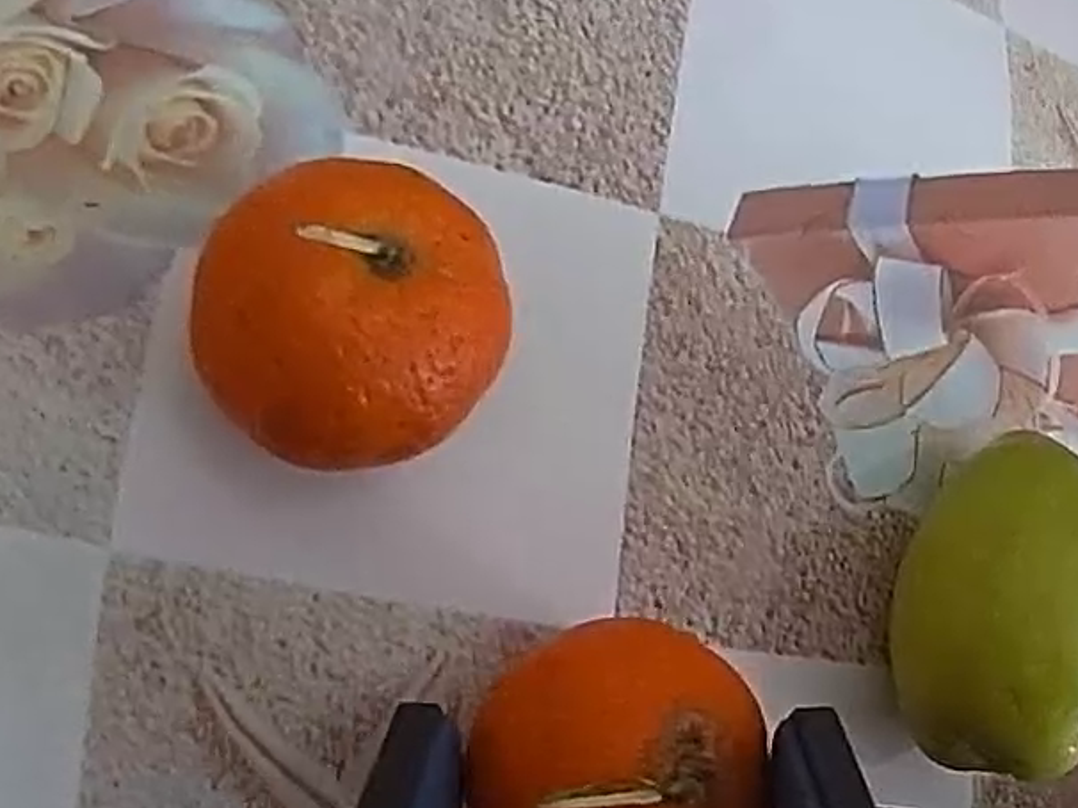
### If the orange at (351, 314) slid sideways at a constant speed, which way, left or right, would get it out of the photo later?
right

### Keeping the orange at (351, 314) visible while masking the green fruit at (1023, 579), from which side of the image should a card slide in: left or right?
right

